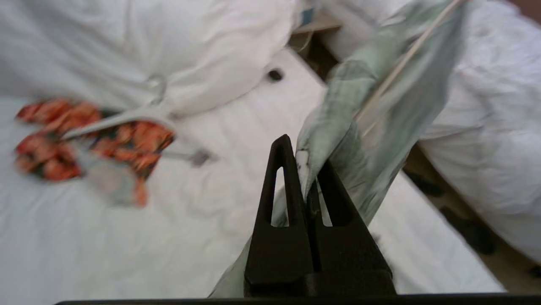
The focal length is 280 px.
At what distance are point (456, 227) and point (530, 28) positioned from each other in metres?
1.011

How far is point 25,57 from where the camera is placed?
2.581 feet

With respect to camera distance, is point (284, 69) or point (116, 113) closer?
point (116, 113)

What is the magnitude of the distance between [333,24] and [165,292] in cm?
159.9

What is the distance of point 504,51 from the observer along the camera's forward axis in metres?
1.114

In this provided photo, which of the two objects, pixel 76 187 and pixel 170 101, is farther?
pixel 170 101

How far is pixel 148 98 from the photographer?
0.821 metres

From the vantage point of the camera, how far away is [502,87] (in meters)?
0.948

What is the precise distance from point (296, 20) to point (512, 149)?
3.163 ft

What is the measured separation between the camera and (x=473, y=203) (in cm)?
109.6

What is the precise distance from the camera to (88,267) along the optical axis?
0.596 m

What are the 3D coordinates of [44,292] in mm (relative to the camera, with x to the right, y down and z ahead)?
(-464, 278, 557)

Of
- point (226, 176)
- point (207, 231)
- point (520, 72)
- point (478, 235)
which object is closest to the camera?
point (207, 231)

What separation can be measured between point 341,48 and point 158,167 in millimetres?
1329

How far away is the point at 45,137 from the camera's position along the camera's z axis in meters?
0.732

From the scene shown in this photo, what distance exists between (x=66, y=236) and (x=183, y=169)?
1.030ft

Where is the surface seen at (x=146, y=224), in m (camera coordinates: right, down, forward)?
(-0.306, 0.166, 0.672)

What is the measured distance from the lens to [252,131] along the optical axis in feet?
2.940

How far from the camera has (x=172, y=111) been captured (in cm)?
84.1

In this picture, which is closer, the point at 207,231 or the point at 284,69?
the point at 207,231

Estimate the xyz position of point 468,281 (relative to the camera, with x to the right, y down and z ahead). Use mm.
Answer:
(469, 290, 632)

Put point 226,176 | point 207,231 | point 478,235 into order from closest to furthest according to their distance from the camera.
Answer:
point 207,231, point 226,176, point 478,235

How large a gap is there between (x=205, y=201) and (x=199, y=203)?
0.015 m
